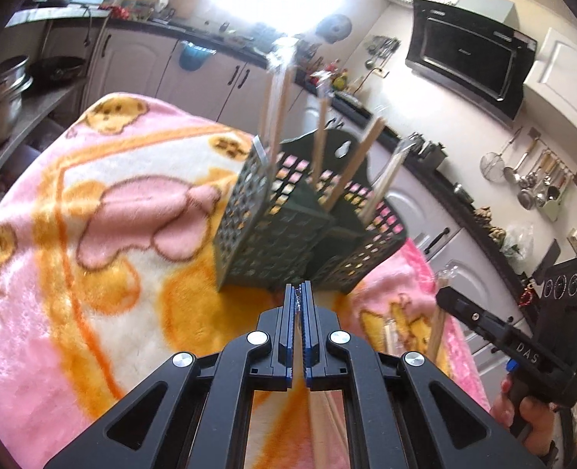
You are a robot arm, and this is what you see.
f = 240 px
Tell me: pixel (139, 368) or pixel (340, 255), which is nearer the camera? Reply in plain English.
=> Pixel (139, 368), it seems.
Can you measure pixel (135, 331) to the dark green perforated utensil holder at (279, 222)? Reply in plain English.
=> The distance is about 14 centimeters.
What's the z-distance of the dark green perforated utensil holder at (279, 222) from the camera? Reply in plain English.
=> Its depth is about 17 centimeters.
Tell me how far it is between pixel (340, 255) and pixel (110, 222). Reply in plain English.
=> About 23 centimeters.
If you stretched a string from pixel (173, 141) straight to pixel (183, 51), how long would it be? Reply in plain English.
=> 90 centimeters
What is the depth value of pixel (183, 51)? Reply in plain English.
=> Maybe 80 centimeters.
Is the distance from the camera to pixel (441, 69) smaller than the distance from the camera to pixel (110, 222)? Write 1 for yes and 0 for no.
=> 0
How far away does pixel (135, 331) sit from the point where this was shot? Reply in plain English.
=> I'd estimate 14 centimeters.
